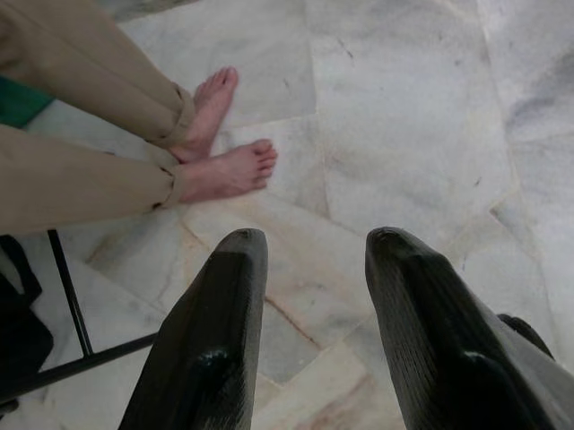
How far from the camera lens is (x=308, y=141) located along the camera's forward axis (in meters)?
0.73

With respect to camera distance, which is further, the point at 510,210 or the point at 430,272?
the point at 510,210

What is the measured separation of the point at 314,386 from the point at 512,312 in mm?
364

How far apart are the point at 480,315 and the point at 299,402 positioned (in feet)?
2.26

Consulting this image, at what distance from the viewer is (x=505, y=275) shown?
2.011ft

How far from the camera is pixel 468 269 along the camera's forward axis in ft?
2.06

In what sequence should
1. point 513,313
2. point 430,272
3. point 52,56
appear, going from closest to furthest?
point 430,272 < point 52,56 < point 513,313

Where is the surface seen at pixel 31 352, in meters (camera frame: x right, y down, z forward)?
(-0.588, 0.318, 0.829)

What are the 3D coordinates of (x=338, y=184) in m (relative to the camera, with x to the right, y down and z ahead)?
(0.094, -0.057, 0.703)

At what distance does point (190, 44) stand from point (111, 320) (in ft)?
2.15

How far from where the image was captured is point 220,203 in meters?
0.76

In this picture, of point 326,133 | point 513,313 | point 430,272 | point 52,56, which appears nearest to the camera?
point 430,272

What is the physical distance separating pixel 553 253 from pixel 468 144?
0.753ft

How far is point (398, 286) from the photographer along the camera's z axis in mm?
74

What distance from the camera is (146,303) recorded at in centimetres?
79.7

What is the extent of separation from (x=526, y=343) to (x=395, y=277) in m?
0.03

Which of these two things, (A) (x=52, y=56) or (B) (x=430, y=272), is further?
(A) (x=52, y=56)

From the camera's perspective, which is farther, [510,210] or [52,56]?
[510,210]

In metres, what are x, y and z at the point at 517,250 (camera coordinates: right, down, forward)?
(0.387, 0.063, 0.614)

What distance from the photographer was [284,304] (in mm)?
693

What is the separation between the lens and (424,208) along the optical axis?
25.89 inches

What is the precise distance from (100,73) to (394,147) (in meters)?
0.50

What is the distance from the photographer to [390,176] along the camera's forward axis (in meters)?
0.68
